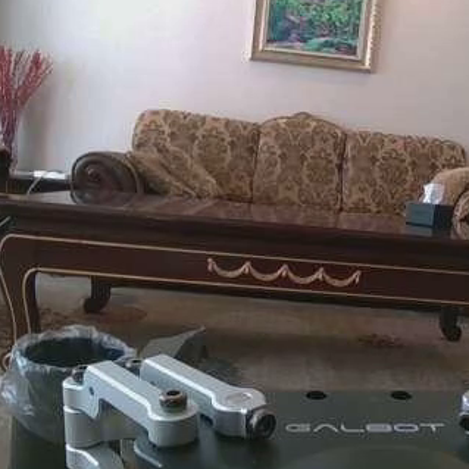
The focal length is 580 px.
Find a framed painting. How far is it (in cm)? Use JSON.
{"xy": [315, 12], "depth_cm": 374.2}
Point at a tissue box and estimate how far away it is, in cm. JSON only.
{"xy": [419, 212], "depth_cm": 205.6}
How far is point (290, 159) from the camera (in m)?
3.487
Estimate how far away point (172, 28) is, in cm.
370.8
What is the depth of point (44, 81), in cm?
368.5
